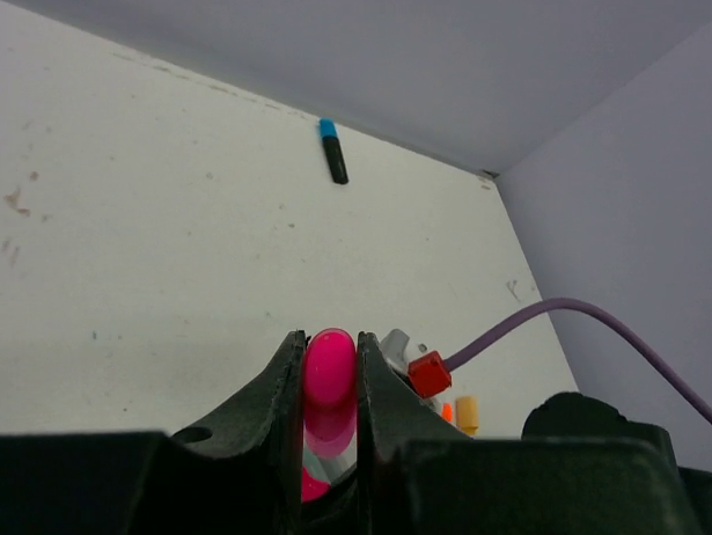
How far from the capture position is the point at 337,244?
0.57 metres

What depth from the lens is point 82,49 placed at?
476mm

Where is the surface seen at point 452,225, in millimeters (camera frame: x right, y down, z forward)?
(163, -72, 763)

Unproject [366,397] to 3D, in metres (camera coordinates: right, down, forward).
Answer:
(0.002, 0.027, 0.092)

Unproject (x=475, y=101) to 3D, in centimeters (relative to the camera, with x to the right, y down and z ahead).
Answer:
(20.9, -29.1, 78.2)

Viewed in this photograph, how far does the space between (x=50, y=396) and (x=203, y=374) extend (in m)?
0.11

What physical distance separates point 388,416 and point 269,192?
486mm

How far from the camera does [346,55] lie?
639 millimetres

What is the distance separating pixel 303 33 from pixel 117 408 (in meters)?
0.50

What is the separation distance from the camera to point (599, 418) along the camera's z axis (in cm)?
21.4

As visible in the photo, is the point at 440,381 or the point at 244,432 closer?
the point at 244,432

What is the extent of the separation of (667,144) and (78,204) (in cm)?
86.0

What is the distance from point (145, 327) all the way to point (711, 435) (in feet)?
2.61

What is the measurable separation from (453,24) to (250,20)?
28.0cm

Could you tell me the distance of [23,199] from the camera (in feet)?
1.22

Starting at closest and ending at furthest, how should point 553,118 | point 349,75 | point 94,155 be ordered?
point 94,155
point 349,75
point 553,118

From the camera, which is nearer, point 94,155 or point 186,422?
point 186,422

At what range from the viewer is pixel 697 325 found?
69.0 centimetres

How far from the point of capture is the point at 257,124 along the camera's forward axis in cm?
58.7

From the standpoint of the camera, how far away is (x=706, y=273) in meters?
0.69

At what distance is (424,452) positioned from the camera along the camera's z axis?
0.04 meters

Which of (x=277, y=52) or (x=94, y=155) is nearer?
(x=94, y=155)

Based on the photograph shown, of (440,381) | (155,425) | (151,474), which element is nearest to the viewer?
(151,474)
